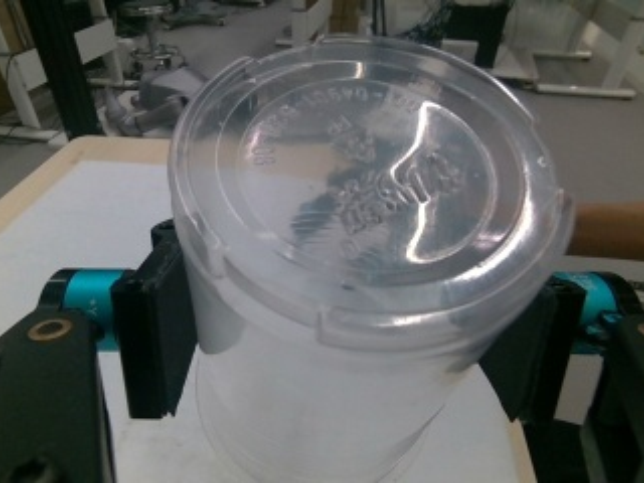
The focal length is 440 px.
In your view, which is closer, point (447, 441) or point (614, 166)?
point (447, 441)

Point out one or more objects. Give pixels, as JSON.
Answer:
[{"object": "clear plastic cup", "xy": [365, 202]}]

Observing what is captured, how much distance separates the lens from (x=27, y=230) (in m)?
0.465

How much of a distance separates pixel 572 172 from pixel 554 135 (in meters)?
0.354

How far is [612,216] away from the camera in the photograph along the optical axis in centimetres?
40.5

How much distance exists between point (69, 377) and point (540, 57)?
11.581 ft

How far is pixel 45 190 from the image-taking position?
0.551 m

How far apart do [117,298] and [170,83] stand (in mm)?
2066

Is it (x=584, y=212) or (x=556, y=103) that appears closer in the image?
(x=584, y=212)

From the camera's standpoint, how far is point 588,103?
244.2cm

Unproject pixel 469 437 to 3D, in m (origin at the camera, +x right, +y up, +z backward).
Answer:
(0.101, -0.136, -0.309)

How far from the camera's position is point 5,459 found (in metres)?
0.044

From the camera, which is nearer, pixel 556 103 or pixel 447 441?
pixel 447 441

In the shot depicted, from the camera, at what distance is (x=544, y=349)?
83 mm

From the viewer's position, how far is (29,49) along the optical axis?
5.898 ft

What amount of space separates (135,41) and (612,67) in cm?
288.0

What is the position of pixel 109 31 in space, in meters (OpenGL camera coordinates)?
(-1.157, 1.146, -2.280)

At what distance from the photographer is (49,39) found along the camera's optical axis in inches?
43.69
